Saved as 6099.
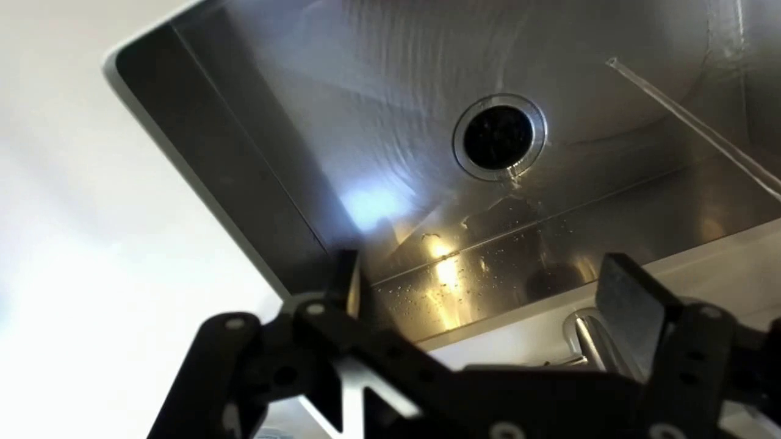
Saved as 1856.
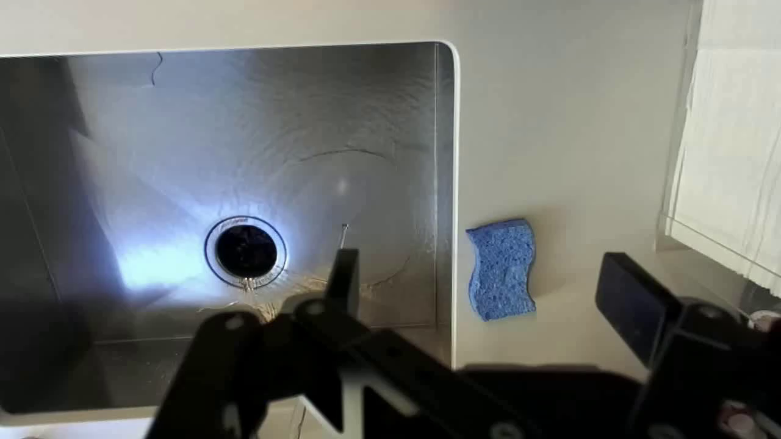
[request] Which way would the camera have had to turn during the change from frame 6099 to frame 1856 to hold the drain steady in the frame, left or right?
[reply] left
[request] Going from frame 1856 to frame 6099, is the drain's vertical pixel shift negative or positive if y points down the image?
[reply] negative
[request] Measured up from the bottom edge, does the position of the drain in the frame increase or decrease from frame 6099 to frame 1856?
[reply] decrease
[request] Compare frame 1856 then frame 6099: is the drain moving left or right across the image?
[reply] right
